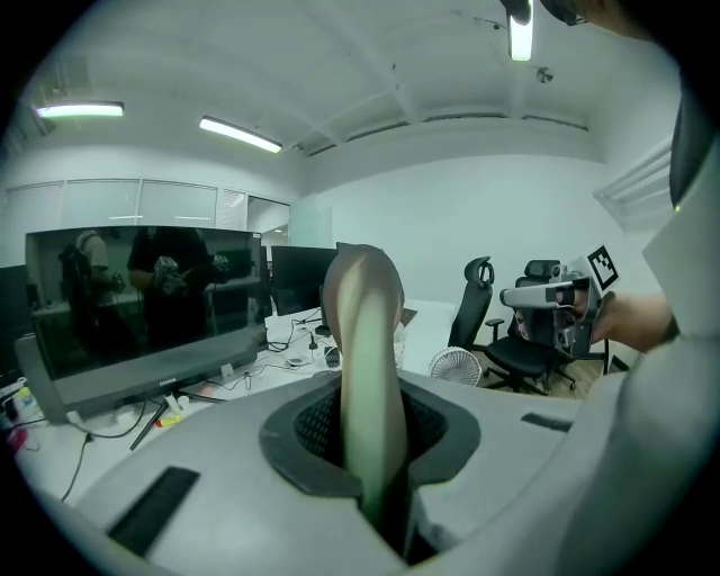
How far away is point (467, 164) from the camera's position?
1720mm

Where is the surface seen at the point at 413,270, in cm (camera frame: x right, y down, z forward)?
(69.1, -21.0, 222.8)

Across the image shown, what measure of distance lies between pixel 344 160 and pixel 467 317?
129.25 inches

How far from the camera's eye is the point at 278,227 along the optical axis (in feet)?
9.800

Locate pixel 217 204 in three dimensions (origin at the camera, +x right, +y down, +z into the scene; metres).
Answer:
(-2.185, -1.244, 1.968)

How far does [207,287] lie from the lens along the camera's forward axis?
336 millimetres

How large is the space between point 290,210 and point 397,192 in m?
2.149

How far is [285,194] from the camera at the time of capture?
294.1 centimetres

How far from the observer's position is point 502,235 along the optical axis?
1.612 meters

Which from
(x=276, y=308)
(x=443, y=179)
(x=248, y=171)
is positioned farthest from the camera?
(x=248, y=171)

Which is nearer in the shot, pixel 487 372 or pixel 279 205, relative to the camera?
pixel 487 372

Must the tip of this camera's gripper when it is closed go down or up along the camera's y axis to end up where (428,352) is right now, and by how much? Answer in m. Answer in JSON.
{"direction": "down", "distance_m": 0.224}

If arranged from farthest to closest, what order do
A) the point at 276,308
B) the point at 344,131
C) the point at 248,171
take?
the point at 344,131, the point at 248,171, the point at 276,308

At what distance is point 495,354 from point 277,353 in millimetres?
1476

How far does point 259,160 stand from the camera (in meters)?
2.354

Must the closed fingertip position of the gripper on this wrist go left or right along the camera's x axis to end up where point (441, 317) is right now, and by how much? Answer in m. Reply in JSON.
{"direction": "right", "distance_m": 0.533}

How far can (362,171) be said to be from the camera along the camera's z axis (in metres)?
2.552

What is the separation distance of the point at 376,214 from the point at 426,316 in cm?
188.8

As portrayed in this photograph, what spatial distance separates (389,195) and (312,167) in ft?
7.095

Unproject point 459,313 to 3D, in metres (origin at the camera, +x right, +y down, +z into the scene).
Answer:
(0.661, 0.185, 1.056)

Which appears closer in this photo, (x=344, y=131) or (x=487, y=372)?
(x=487, y=372)

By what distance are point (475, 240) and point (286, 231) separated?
322.4cm

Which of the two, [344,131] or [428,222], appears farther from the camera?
[344,131]

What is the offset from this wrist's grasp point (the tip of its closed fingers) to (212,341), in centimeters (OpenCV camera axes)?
(-39.8, 9.1, 23.6)

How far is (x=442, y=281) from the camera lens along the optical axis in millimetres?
2036

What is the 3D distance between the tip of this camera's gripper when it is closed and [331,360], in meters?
0.505

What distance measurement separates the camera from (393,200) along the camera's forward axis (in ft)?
7.553
